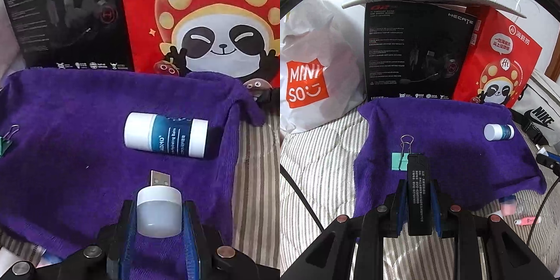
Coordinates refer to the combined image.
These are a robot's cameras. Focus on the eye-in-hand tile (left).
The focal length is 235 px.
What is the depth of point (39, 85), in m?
0.305
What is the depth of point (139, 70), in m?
0.299
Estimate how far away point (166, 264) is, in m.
0.164
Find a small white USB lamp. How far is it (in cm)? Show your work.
Pixel: (157, 207)
Opposite edges: (136, 204), (182, 204)
Span in pixels = 182 − 136 = 46 px
Real span ≈ 2.3 cm
Depth = focal length × real span / span in pixels = 235 × 2.3 / 46 = 11.8 cm
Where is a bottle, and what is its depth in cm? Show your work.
Pixel: (166, 136)
Opposite edges: (123, 129), (206, 140)
Span in pixels = √((206 − 123)² + (140 − 129)²) = 84 px
Real span ≈ 7.6 cm
Depth = focal length × real span / span in pixels = 235 × 7.6 / 84 = 21.3 cm
